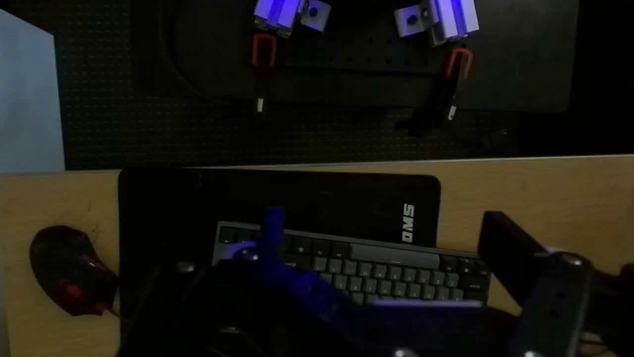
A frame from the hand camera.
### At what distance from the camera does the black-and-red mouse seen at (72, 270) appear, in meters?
It's 0.409 m away.

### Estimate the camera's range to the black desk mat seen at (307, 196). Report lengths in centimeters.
About 45.6 cm from the camera.

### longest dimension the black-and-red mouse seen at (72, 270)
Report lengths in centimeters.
11.8 cm.

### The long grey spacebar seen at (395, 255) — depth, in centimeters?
45.2 cm or so.

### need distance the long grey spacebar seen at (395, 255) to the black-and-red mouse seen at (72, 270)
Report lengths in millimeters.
Straight line: 375 mm.

